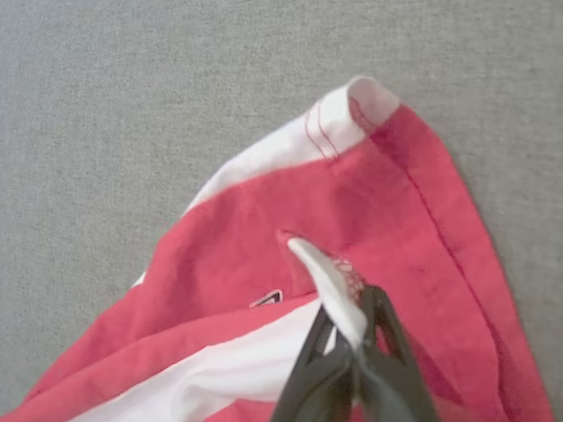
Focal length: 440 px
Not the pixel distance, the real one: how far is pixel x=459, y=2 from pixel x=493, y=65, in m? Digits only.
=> 0.029
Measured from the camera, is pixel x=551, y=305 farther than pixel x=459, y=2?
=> No
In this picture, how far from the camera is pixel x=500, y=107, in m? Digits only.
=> 0.155
